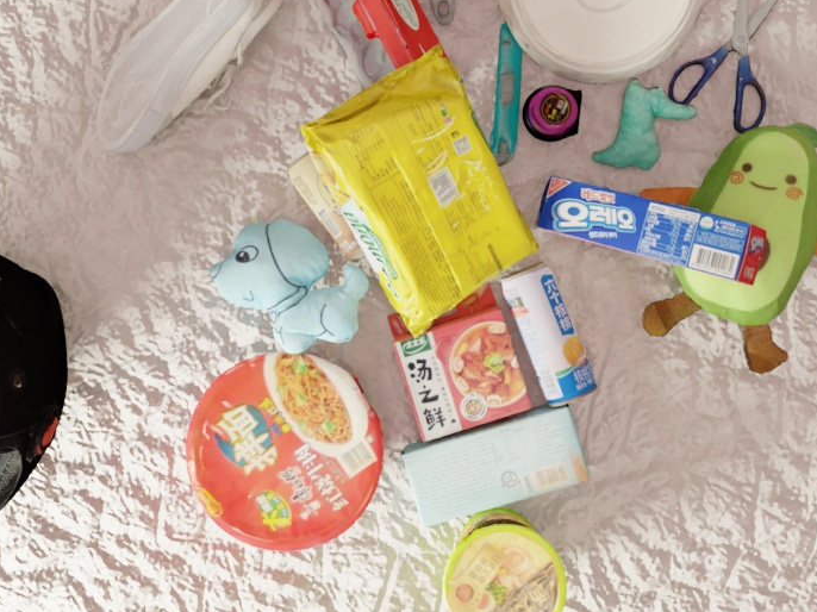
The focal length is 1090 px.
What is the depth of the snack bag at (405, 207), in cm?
102.0
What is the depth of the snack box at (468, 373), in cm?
108.3
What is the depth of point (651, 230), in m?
0.998
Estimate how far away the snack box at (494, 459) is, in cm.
107.6
